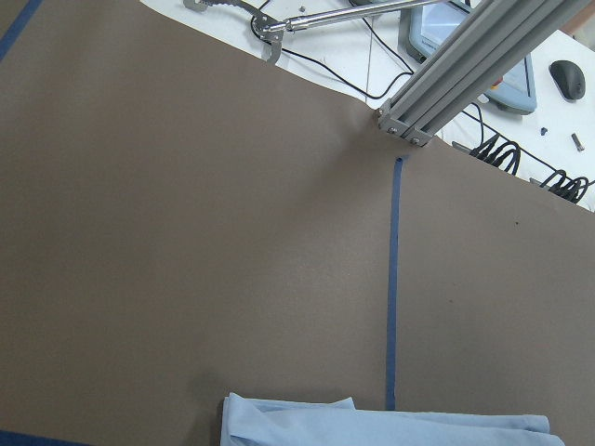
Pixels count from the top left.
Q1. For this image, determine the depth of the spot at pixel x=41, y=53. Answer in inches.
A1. about 14.8 inches

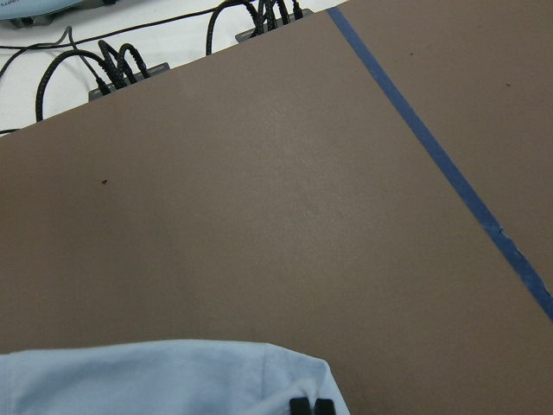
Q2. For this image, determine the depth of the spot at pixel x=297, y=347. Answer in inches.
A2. about 8.7 inches

